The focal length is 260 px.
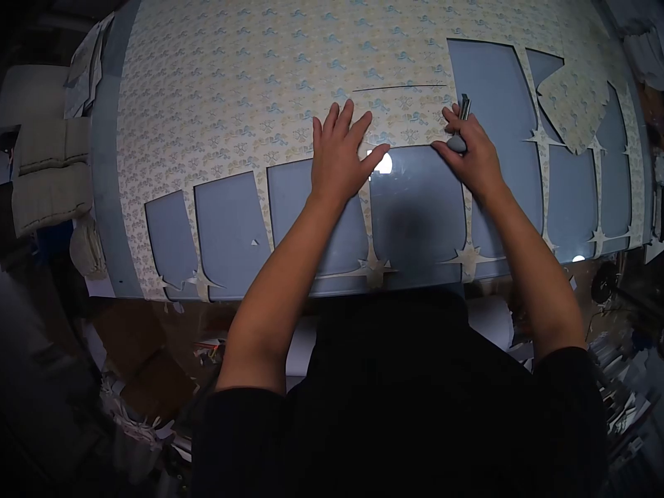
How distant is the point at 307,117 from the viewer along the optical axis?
0.41 metres

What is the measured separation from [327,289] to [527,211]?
43.3 cm

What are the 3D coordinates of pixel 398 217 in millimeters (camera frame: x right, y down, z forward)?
(115, -55, 432)

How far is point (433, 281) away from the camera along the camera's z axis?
0.45 metres

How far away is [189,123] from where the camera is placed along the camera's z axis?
442mm

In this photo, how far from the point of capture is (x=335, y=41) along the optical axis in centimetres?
35.6

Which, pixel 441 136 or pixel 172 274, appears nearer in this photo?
pixel 441 136

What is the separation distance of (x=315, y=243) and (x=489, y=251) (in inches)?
12.79

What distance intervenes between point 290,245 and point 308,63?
1.106ft

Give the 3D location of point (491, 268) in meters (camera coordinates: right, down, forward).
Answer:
(0.306, 0.039, 0.424)

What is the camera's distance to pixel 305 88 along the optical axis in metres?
0.40

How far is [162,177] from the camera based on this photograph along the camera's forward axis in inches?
19.03

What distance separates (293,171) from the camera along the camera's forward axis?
1.479 ft

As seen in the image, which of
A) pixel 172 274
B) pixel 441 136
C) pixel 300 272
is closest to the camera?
pixel 300 272

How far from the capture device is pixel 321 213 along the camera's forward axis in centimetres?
37.6

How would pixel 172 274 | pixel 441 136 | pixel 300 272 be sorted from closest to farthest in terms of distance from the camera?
pixel 300 272
pixel 441 136
pixel 172 274

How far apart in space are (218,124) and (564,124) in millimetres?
721

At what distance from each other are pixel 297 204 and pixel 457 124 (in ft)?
1.03

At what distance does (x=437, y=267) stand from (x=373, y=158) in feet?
0.74

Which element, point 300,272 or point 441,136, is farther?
point 441,136

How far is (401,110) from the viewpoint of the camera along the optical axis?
1.244ft

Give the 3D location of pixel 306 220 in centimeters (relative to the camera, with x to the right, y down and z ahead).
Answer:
(-3.8, -4.2, 37.4)

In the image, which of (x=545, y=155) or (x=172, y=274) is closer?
(x=545, y=155)
